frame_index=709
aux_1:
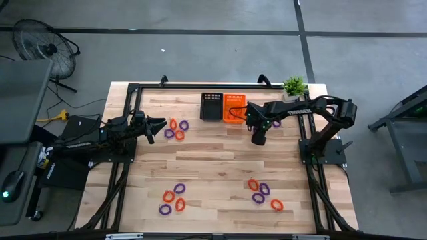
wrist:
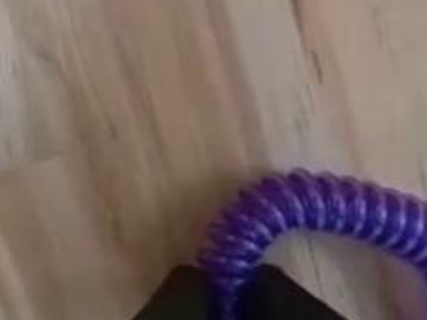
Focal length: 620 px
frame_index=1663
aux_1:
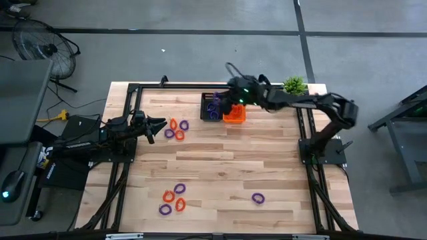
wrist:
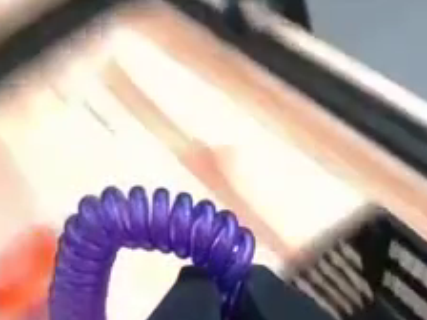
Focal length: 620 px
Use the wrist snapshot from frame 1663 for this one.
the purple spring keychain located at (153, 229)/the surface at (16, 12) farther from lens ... the surface at (16, 12)
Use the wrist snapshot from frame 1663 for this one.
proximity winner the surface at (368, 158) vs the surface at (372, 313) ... the surface at (372, 313)
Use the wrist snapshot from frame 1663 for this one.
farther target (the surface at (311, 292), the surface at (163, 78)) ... the surface at (163, 78)
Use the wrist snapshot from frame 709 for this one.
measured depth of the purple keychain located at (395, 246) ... 9.8 cm
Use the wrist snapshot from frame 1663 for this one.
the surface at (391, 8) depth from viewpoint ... 179.4 cm
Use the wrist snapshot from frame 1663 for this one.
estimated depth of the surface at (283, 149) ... 41.0 cm
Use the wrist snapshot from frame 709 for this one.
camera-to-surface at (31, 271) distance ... 9.9 cm
